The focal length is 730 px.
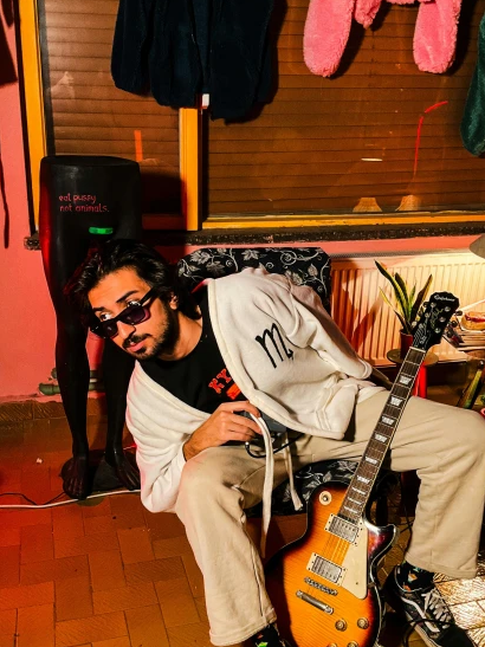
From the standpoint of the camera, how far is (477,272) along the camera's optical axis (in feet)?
11.7

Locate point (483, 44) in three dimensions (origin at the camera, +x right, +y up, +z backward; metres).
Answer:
(1.08, 1.25, -3.31)

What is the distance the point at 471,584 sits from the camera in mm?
2309

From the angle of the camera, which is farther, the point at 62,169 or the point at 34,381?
the point at 34,381

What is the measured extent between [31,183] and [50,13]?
2.18 ft

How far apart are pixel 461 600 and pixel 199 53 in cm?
224

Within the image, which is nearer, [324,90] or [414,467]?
[414,467]

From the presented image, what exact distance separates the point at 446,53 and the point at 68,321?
80.3 inches

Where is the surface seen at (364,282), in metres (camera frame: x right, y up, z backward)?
(0.57, 0.19, -3.42)

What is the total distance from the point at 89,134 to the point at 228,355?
5.04 ft

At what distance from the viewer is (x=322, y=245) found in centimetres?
344

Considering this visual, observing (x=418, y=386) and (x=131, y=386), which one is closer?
(x=131, y=386)

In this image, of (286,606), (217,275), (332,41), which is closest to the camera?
(286,606)

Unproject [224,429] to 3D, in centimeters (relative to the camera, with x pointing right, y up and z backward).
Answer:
(-5, -28, -187)

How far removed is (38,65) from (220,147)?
821 mm

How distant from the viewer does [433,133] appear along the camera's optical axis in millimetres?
3502

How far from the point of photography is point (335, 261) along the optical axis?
3.41m

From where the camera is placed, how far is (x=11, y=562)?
2.38m

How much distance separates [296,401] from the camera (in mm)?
2071

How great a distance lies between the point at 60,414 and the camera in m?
3.31

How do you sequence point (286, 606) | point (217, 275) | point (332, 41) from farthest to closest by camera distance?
point (332, 41) > point (217, 275) > point (286, 606)

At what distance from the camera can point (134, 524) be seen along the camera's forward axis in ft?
8.52

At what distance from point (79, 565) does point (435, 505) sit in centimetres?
118
